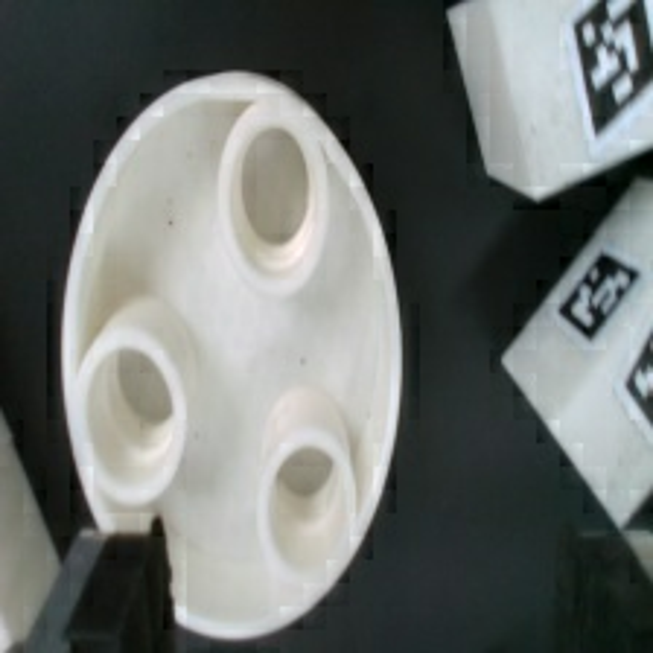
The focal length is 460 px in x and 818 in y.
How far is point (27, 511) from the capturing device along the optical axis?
0.548 ft

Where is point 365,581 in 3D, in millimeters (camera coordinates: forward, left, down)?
(191, -14, 61)

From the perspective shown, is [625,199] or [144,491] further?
[625,199]

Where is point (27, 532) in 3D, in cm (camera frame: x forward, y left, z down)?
(16.5, 10.8, 4.2)

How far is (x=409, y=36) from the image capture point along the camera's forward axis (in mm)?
159

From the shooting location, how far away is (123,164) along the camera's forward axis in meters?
0.13

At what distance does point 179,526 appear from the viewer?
0.17 meters

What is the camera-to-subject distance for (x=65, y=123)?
0.507ft

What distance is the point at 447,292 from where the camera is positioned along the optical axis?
174 millimetres

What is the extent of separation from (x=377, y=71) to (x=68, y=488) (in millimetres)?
143

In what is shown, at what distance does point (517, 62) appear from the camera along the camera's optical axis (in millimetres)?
129

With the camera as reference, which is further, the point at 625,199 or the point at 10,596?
the point at 625,199

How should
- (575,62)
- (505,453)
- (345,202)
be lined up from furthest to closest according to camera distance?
(505,453) > (345,202) > (575,62)

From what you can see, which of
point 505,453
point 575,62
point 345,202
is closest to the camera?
point 575,62

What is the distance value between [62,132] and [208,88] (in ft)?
0.20

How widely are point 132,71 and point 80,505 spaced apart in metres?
0.09

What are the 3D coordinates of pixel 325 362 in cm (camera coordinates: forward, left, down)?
(16.6, 0.2, 0.8)

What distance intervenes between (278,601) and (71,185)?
0.11 meters

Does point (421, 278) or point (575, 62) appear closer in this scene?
point (575, 62)

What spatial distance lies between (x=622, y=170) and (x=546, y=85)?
0.208 feet

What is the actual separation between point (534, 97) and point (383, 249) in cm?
4.9

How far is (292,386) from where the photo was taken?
16.6cm

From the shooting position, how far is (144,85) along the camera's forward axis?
15.5 centimetres
